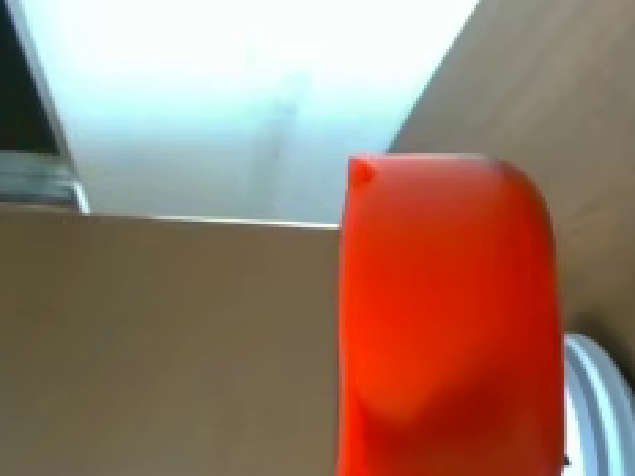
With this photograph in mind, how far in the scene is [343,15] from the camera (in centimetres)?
74.7

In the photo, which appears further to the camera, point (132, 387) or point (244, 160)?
point (132, 387)

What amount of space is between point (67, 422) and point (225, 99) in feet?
1.76

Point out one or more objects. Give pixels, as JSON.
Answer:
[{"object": "red-orange plastic scoop", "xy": [450, 354]}]

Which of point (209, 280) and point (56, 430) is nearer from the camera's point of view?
point (56, 430)

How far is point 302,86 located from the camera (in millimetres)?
878

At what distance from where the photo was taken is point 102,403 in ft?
3.97

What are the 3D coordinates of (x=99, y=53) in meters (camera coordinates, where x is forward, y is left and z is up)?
(0.836, 0.200, 0.171)

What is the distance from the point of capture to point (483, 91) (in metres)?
0.68

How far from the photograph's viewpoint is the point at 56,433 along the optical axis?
1191 mm

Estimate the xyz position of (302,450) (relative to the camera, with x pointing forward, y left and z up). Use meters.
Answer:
(1.239, 0.020, -0.297)

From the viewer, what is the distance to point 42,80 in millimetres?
894

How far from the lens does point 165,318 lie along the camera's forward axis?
1.25m

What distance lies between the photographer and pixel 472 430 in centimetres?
9.2

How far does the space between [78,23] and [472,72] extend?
34.3 centimetres

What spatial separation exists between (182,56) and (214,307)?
51.2cm

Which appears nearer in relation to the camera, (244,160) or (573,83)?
(573,83)

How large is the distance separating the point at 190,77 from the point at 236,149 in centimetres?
17.9
